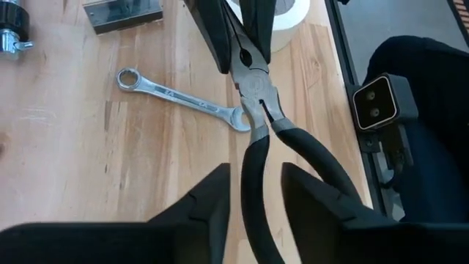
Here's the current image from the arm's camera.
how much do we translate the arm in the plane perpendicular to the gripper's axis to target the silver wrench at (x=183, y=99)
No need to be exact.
left: 2in, up: 0in
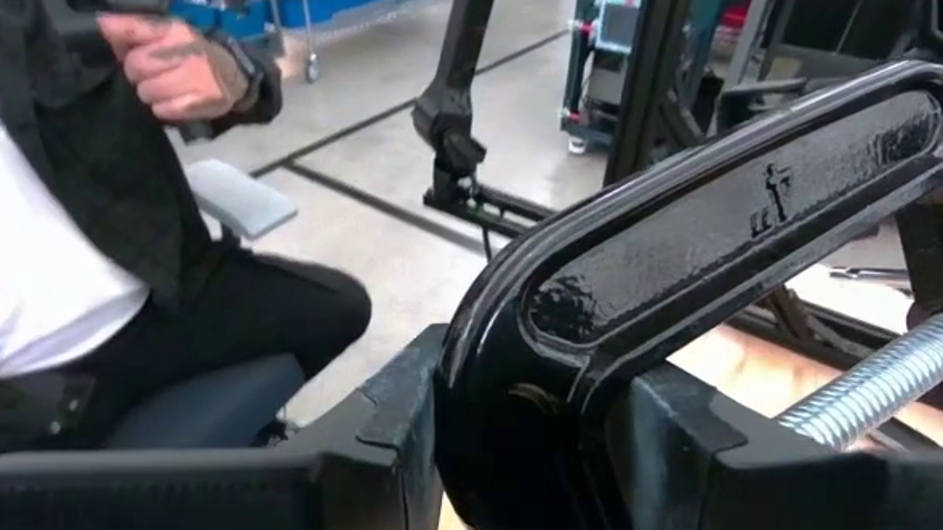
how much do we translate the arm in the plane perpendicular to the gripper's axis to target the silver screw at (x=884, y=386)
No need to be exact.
right: 3in, down: 0in
